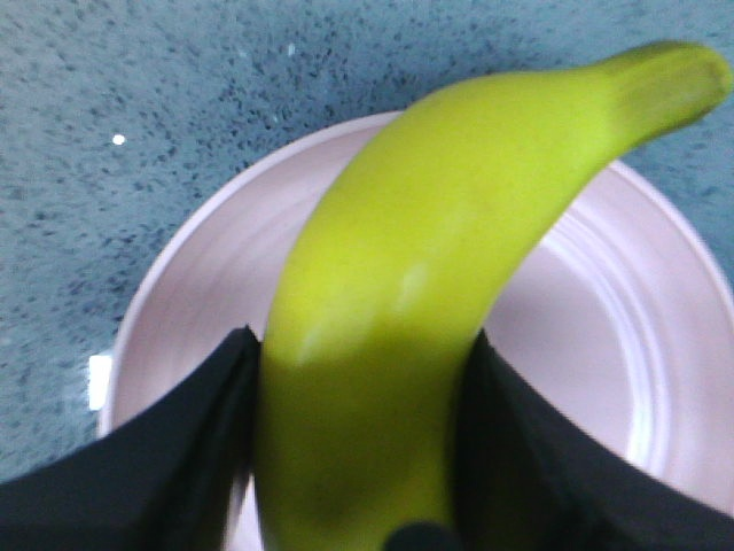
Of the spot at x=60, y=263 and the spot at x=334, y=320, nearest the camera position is the spot at x=334, y=320.
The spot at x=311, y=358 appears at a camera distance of 9.7 centimeters.
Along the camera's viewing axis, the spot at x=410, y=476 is 10.2 centimeters out.
